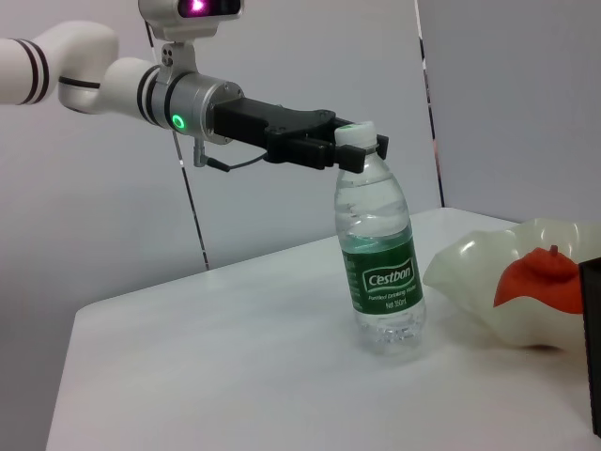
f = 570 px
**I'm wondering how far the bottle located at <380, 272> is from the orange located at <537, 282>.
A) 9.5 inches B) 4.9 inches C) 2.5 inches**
B)

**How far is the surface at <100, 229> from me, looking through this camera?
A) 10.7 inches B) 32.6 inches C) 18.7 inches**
B)

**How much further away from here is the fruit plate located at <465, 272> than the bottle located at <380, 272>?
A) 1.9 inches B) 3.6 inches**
B)

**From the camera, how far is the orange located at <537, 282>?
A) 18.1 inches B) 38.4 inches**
A)

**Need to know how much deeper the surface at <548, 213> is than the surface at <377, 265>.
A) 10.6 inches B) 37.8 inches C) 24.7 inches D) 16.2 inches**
A)

